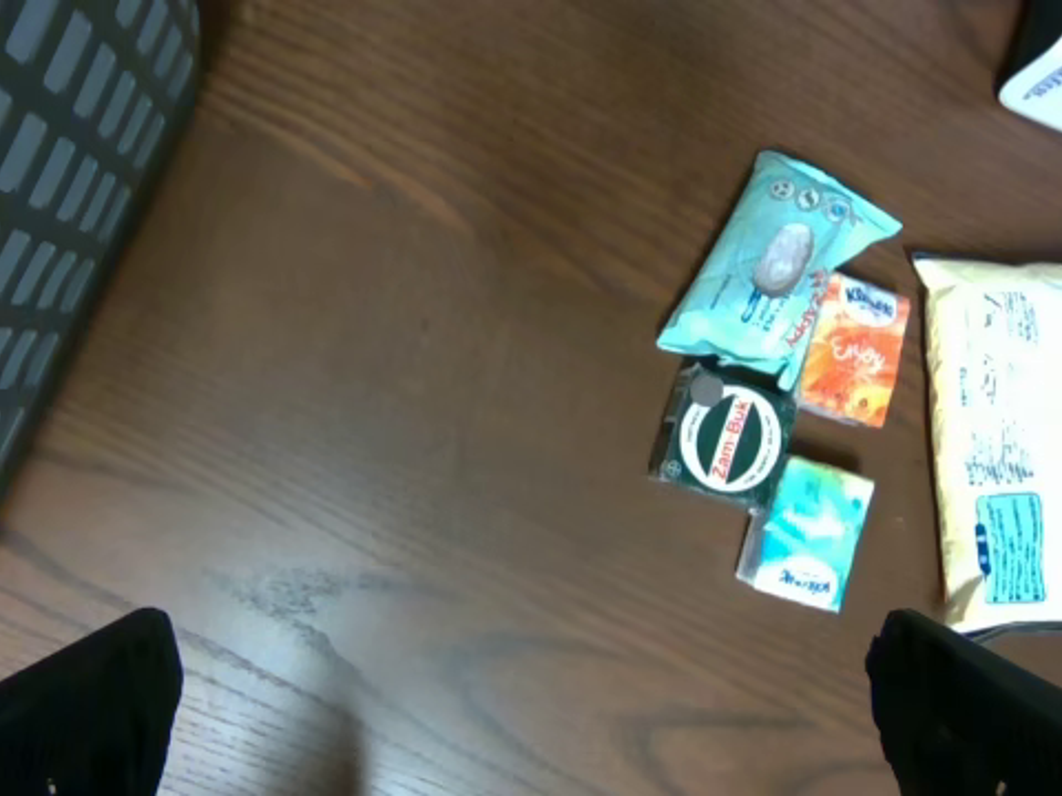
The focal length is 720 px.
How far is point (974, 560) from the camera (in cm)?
37.8
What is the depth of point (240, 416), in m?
0.373
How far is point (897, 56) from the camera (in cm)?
42.0
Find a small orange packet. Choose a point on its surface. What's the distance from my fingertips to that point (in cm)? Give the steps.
Where the fingertips would meet: at (511, 653), depth: about 9.5 cm
Small orange packet: at (859, 332), depth: about 38.0 cm
Ahead = object depth - fingertip depth = 38.0 - 9.5 = 28.5 cm
Right of the fingertips: about 18.2 cm
Down from the fingertips: about -6.9 cm
Total distance = sqrt(ahead^2 + right^2 + down^2) = sqrt(28.5^2 + 18.2^2 + (-6.9)^2) = 34.5 cm
